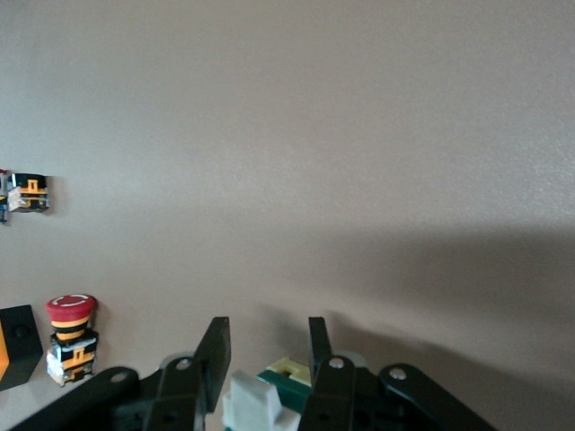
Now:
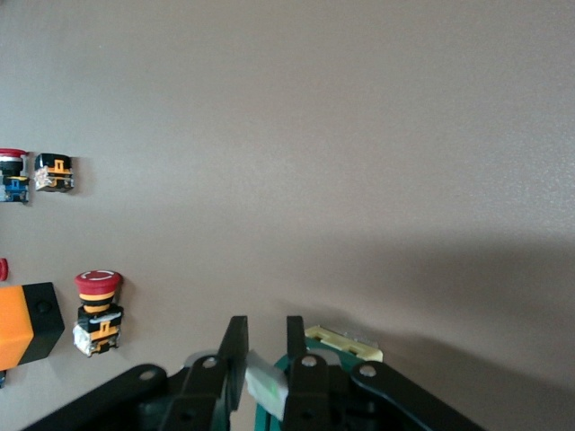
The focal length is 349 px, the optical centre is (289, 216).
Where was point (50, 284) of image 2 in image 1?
[28, 306]
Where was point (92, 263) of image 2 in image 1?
[67, 286]
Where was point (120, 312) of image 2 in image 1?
[95, 337]
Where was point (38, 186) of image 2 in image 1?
[11, 207]
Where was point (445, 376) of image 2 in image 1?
hidden
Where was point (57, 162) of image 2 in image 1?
[30, 182]
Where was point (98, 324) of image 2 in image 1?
[71, 352]
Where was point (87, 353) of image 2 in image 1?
[60, 382]
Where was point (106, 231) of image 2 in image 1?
[80, 253]
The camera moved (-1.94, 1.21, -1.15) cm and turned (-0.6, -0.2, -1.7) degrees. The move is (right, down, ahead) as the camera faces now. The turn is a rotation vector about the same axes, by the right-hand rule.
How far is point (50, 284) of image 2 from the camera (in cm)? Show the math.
Same point in image 1: (28, 306)
Lens distortion: small
Corrected for the turn = (28, 306) rotated by (0.6, 0.2, 1.7) degrees = (28, 294)
Shift in x = 28 - 50 = -22 px
Pixels from centre = 28 - 289 = -261 px
Depth = (focal length * move right - pixels from centre * move ahead) / shift = (349 * (-1.94) - (-261) * (-1.15)) / (-22) = (-677.06 - 300.15) / (-22) = -977.21 / (-22) = 44.4 cm
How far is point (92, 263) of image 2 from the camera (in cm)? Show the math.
Same point in image 1: (67, 286)
Lens distortion: small
Corrected for the turn = (67, 286) rotated by (0.6, 0.2, 1.7) degrees = (67, 275)
Shift in x = 67 - 92 = -25 px
Pixels from centre = 67 - 289 = -222 px
Depth = (focal length * move right - pixels from centre * move ahead) / shift = (349 * (-1.94) - (-222) * (-1.15)) / (-25) = (-677.06 - 255.3) / (-25) = -932.36 / (-25) = 37.3 cm
